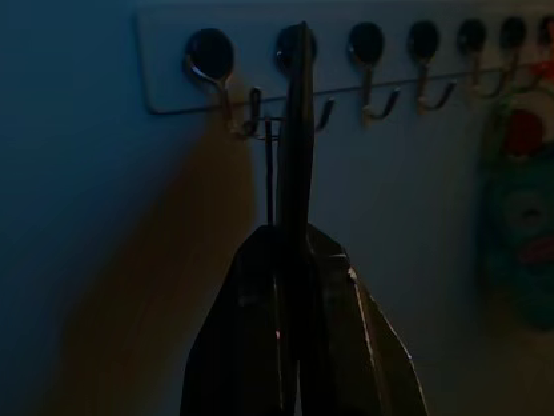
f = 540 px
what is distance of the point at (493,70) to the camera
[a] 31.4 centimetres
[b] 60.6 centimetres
a
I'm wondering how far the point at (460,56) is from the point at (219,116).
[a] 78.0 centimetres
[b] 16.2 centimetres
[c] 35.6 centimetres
b
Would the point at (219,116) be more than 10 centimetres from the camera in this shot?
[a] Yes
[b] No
a
